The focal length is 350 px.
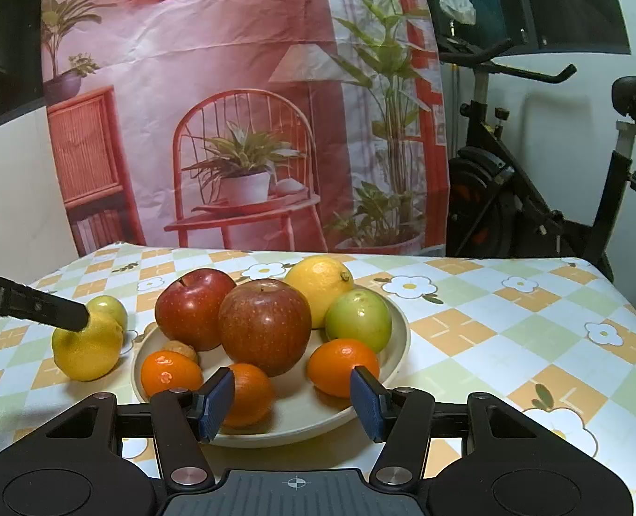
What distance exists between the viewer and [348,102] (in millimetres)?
988

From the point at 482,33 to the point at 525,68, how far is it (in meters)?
0.411

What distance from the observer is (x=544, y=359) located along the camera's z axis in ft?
0.674

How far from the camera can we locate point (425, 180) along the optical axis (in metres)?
1.154

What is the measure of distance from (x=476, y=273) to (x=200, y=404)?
0.343 metres

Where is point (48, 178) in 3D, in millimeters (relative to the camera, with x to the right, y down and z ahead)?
(-964, -321, 963)

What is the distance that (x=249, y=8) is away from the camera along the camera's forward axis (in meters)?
0.793

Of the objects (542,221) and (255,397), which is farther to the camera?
(542,221)

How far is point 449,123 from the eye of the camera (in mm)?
1184

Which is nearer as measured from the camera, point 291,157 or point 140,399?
point 140,399

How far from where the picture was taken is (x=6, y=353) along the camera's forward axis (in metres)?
0.271

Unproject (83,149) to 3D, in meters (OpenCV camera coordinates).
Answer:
(-0.613, -0.308, 0.745)

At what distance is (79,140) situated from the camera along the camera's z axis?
0.732 metres

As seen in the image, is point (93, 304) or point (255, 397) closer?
point (255, 397)

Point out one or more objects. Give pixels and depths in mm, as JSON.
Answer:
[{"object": "counter", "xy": [518, 340], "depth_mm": 234}, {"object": "plate", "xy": [394, 340], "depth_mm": 225}]

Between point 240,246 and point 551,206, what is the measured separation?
1.152 metres

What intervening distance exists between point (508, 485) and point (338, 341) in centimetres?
15.3

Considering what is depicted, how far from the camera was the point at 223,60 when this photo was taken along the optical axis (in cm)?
82.1
